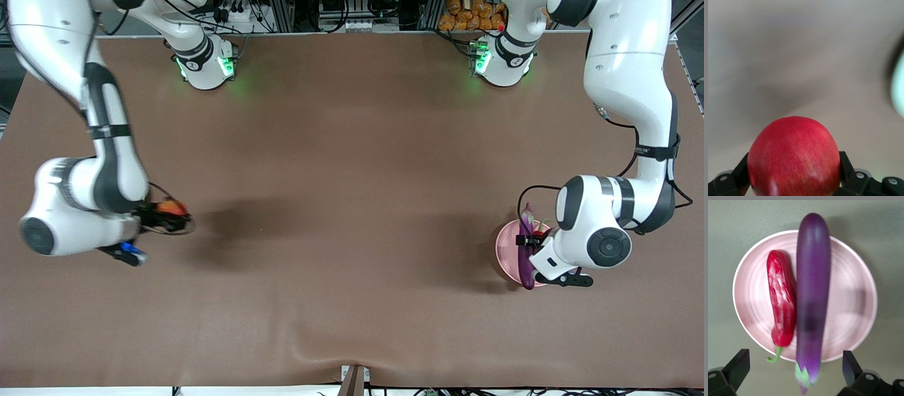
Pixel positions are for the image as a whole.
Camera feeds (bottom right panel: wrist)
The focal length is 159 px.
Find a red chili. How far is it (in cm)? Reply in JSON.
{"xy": [782, 298], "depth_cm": 20.3}
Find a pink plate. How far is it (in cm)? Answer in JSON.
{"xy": [849, 302], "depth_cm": 22.8}
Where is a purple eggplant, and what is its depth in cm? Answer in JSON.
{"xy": [813, 302], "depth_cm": 17.9}
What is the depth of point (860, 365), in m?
0.278
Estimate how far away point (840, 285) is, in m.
0.221
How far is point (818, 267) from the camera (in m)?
0.160
